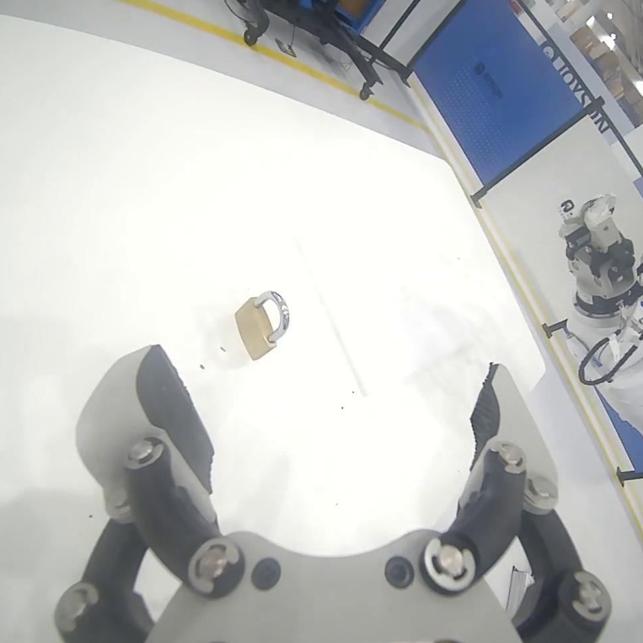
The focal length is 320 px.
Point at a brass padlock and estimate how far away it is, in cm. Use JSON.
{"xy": [259, 338], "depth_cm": 25.6}
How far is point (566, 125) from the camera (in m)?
2.445
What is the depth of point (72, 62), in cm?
25.2
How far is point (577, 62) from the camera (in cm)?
235.7
